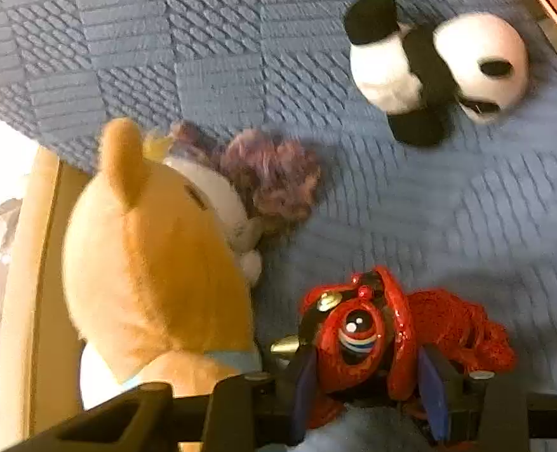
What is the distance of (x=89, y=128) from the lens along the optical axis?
0.363 metres

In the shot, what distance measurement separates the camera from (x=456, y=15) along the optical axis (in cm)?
25.4

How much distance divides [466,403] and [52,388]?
297 millimetres

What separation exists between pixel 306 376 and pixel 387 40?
0.669ft

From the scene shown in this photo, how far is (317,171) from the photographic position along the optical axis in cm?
32.6

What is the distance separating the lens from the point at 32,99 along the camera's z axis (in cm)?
33.9

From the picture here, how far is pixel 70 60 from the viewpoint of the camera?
311mm

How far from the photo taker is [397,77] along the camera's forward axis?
25.3cm

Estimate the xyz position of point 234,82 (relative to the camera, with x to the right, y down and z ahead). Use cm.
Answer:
(-3.3, -10.1, 32.2)

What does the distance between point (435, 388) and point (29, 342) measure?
0.299 m

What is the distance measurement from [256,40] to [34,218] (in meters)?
0.230

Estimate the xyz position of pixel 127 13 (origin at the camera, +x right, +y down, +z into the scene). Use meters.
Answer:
(-0.105, -0.140, 0.280)

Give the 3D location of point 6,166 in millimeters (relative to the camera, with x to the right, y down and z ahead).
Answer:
(-568, -130, 855)

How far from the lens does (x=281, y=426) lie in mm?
92

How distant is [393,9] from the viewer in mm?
240

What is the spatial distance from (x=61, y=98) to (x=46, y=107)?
1.9cm

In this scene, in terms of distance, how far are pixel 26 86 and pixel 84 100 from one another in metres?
0.053

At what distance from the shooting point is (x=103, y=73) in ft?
1.049
